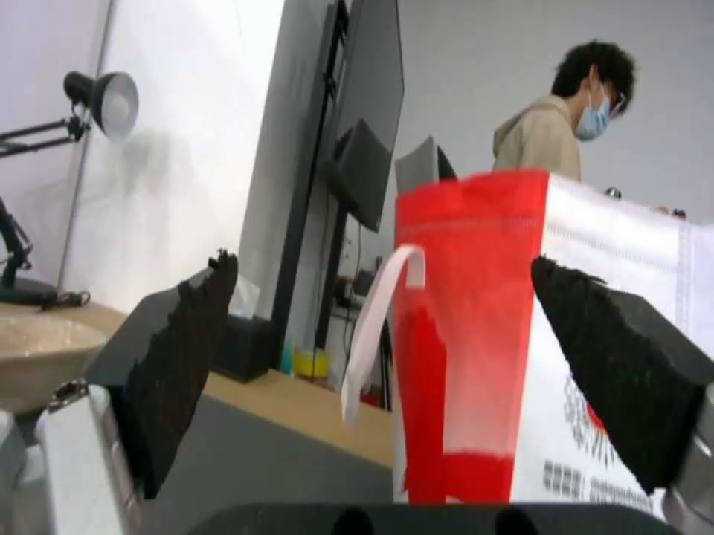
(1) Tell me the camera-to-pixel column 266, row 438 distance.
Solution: Around 0.558 m
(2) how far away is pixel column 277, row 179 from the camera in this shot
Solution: Around 1.104 m
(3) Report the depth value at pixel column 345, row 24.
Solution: Around 1.105 m
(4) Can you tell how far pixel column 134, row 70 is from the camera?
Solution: Around 1.051 m
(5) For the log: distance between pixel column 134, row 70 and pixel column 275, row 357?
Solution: Around 0.754 m
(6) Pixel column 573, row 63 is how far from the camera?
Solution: Around 1.269 m
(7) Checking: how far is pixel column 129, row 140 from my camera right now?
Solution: Around 1.045 m
